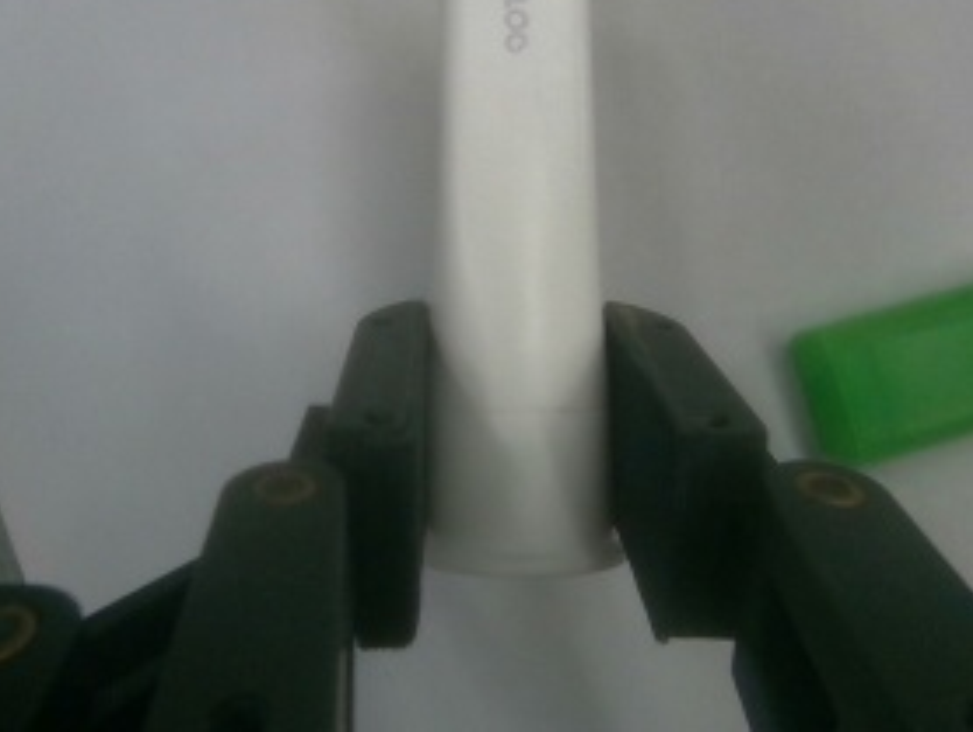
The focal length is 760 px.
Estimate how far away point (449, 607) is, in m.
0.125
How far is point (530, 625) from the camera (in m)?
0.125
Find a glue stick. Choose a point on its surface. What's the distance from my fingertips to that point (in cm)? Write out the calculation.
Where the fingertips would meet: at (507, 356), depth ≈ 11.2 cm
Glue stick: at (519, 208), depth ≈ 7.8 cm
Forward = object depth - fingertip depth = 7.8 - 11.2 = -3.4 cm
Right of the fingertips ≈ -0.1 cm
Down from the fingertips ≈ -1.7 cm
Straight-line distance = sqrt(forward^2 + right^2 + down^2) = sqrt((-3.4)^2 + (-0.1)^2 + (-1.7)^2) = 3.8 cm
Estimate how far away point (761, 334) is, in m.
0.133
